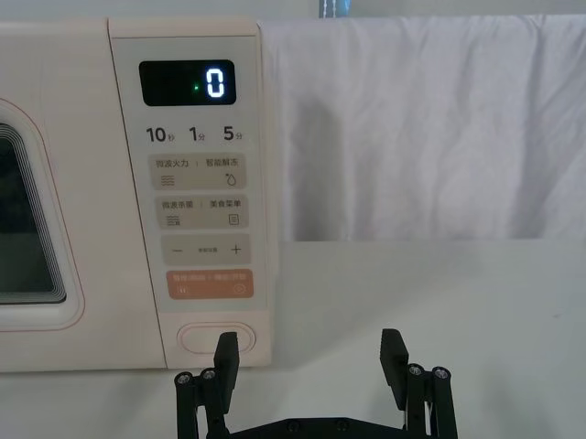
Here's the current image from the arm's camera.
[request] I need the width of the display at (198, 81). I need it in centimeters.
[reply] 2.4 cm
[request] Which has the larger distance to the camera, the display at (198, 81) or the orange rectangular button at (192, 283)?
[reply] The orange rectangular button
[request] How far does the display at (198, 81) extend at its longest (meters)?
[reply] 0.052 m
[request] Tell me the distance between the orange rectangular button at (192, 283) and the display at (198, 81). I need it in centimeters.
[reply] 13.1 cm
